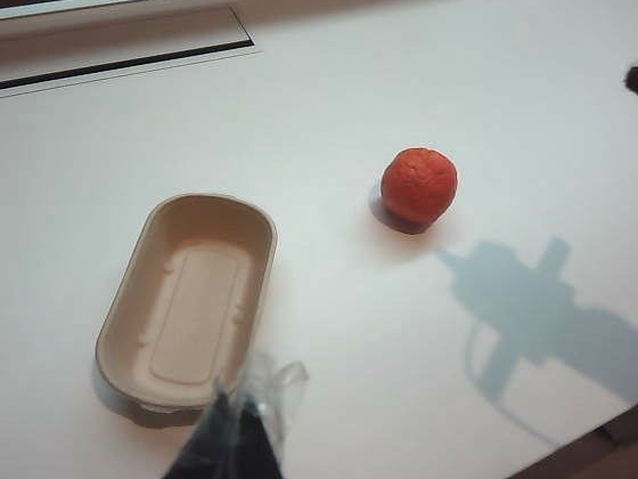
If you push the beige oblong pulp-paper lunchbox @ x=180, y=322 toward the centre of the photo, on which side of it are you, left or right?
Options: left | right
=> left
Which thirds line could the wrinkled red-orange ball reach without crossing the centre of the frame: left or right?
Options: right | left
=> right
Relative to the beige oblong pulp-paper lunchbox @ x=180, y=322, is steering to the left a move toward or away from it?
Options: away from | toward
=> toward
